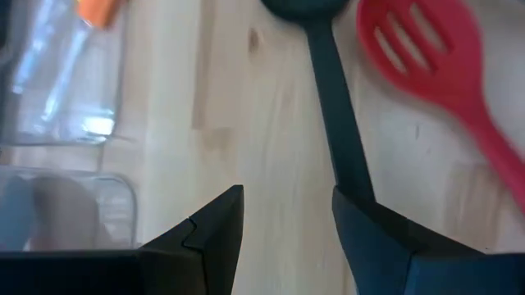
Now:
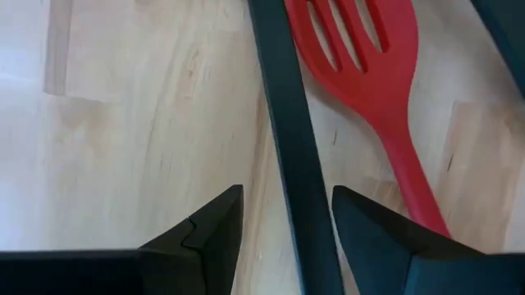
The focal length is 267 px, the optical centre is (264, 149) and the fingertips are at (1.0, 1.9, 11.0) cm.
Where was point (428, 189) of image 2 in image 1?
[522, 165]
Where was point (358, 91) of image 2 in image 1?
[433, 90]
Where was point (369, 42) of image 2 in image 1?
[434, 48]
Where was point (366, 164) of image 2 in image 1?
[454, 151]
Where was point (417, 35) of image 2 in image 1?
[479, 36]
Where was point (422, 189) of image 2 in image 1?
[517, 165]
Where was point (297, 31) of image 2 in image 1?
[367, 53]
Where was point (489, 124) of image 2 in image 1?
out of view
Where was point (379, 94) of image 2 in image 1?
[454, 89]
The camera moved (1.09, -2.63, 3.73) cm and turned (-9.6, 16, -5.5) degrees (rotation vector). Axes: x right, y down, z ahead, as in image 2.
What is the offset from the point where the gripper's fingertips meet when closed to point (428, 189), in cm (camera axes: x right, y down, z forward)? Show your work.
Match in image 1: (522, 165)
Lens distortion: small
Without the rotation = (522, 165) rotated by (9.6, -16, 5.5) degrees = (406, 138)
Shift in y = 138 - 189 = -51 px
Pixels from centre = 138 - 149 = -11 px
Depth = (focal length · move down - pixels from centre · move ahead) / shift = (267 · (-2.63) - (-11) · 3.73) / (-51) = (-702.21 - (-41.03)) / (-51) = -661.18 / (-51) = 13.0 cm
Right of the camera = (x - centre x) · depth / focal length = (428 - 264) · 13.0 / 267 = 8.0 cm
Down from the camera = (y - centre y) · depth / focal length = (189 - 149) · 13.0 / 267 = 1.9 cm
From the fingertips = (right, down, depth) - fingertips = (8.0, 1.9, 13.0) - (1.0, 1.9, 11.0) = (7.0, 0.0, 2.0) cm
Between the fingers? no
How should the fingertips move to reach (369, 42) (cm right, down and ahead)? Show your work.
Match in image 1: (434, 48)
Lens distortion: small
Without the rotation = (434, 48) rotated by (9.6, -16, 5.5) degrees = (361, 23)
Shift in y = 23 - 42 = -19 px
Pixels from centre = 23 - 149 = -126 px
Depth = (focal length · move down - pixels from centre · move ahead) / shift = (267 · (-2.63) - (-126) · 3.73) / (-19) = (-702.21 - (-469.98)) / (-19) = -232.23 / (-19) = 12.2 cm
Right of the camera = (x - centre x) · depth / focal length = (369 - 264) · 12.2 / 267 = 4.8 cm
Down from the camera = (y - centre y) · depth / focal length = (42 - 149) · 12.2 / 267 = -4.9 cm
From the fingertips = (right, down, depth) - fingertips = (4.8, -4.9, 12.2) - (1.0, 1.9, 11.0) = (3.8, -6.8, 1.2) cm
Between the fingers? no
